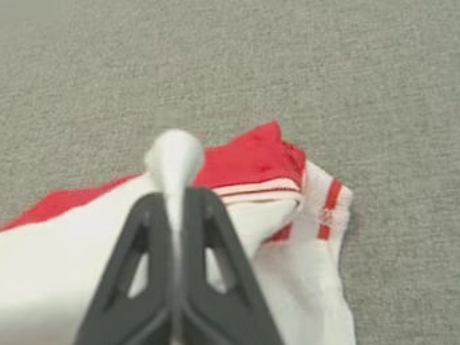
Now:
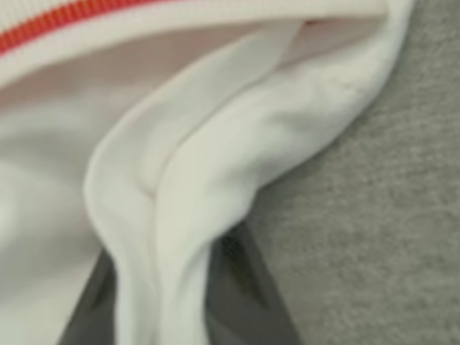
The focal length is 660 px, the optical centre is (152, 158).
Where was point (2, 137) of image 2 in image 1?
out of view
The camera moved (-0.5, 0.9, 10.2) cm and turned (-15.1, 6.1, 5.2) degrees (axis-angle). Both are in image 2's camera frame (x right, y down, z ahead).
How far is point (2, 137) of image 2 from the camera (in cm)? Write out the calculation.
In image 1: out of view, so can't triangulate
Depth ≈ 9.4 cm
